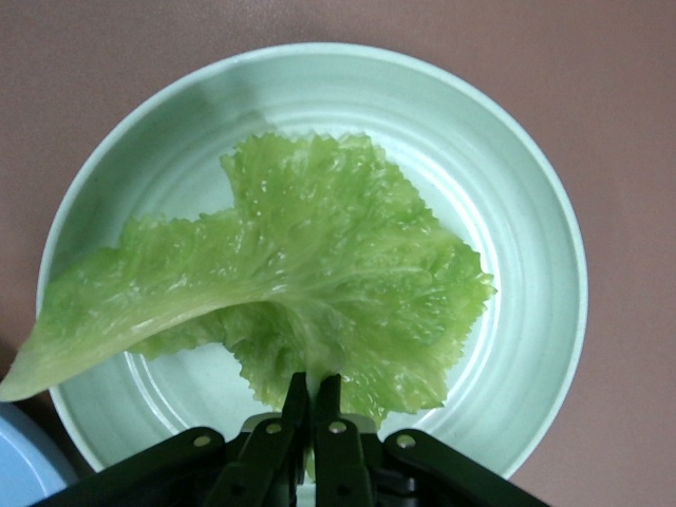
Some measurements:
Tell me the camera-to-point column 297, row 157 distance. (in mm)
146 millimetres

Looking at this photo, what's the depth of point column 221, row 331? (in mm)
154 millimetres

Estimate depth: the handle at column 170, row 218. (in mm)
not in frame

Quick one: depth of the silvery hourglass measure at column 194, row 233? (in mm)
not found

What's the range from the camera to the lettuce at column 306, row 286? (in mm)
144 millimetres

